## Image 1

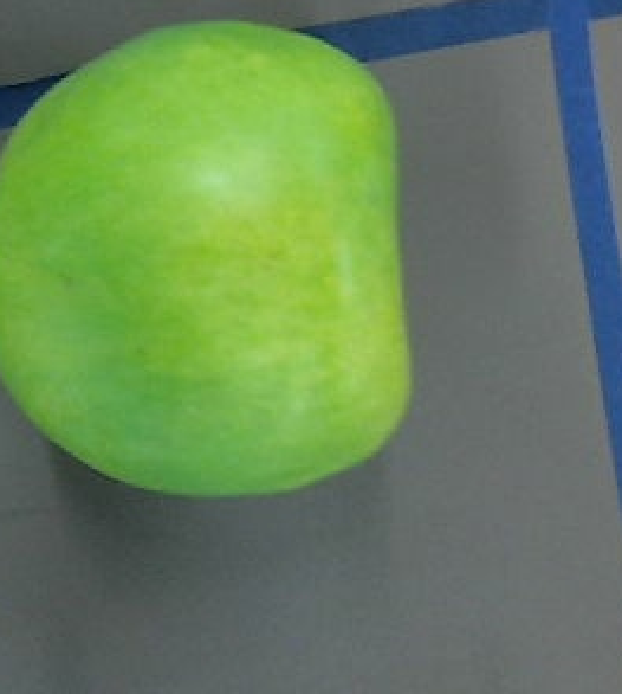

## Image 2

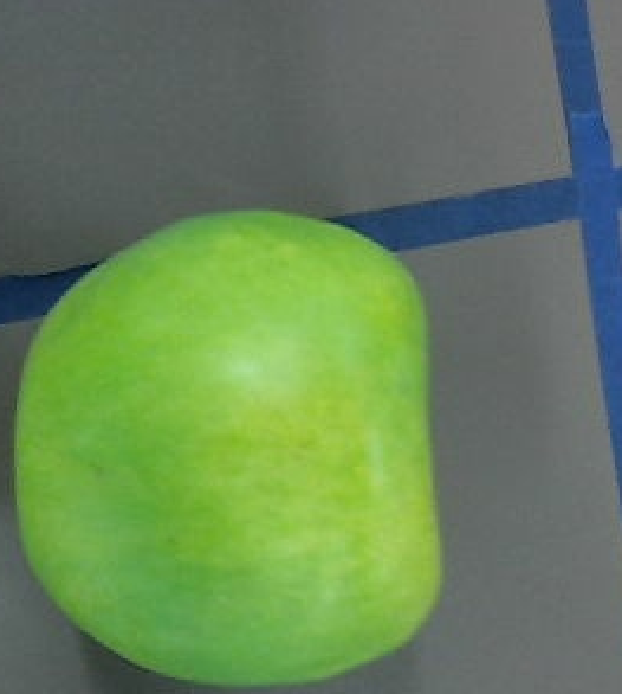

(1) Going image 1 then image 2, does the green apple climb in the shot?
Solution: No.
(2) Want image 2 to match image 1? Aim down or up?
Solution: Down.
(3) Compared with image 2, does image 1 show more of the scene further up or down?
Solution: Down.
